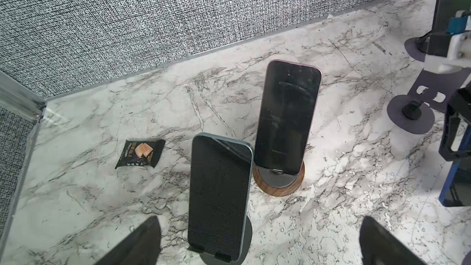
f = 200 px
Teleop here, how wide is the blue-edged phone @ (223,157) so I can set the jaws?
about 6.9 cm
